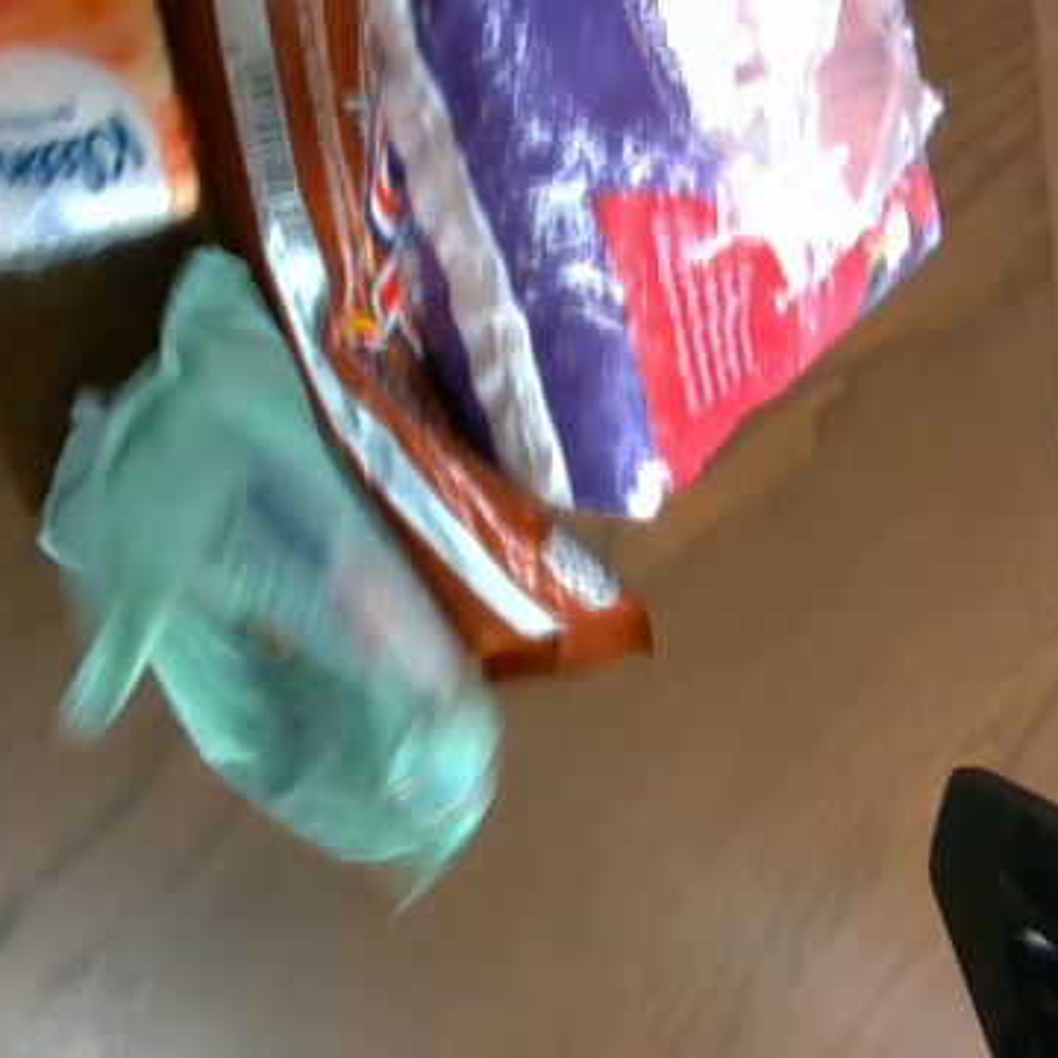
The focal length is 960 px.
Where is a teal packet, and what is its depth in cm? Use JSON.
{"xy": [242, 586], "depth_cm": 14.8}
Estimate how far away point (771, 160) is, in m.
0.169
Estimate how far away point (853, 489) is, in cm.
32.5
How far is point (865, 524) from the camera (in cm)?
33.3
